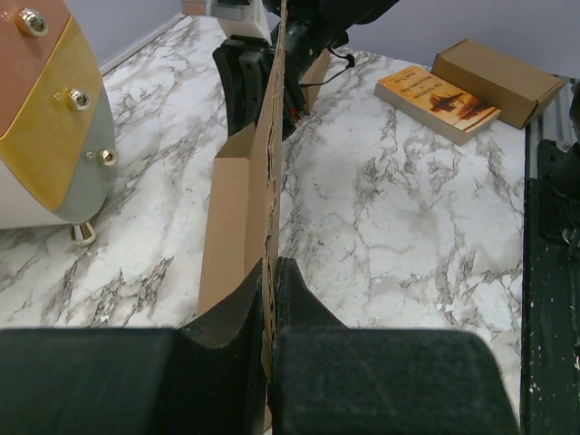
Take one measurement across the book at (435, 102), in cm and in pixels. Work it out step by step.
True size ≈ 18.0 cm
Opposite edges: (387, 76), (482, 129)
Size in the image = √((482 − 387)² + (129 − 76)²) = 109 px
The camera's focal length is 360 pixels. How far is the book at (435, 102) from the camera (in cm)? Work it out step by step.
Distance = focal length × true size / size in the image = 360 × 18.0 / 109 = 59.4 cm
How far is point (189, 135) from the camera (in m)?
0.534
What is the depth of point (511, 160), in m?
0.519
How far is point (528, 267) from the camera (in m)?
0.409
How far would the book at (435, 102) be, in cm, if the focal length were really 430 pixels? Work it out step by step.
Distance = focal length × true size / size in the image = 430 × 18.0 / 109 = 71.0 cm
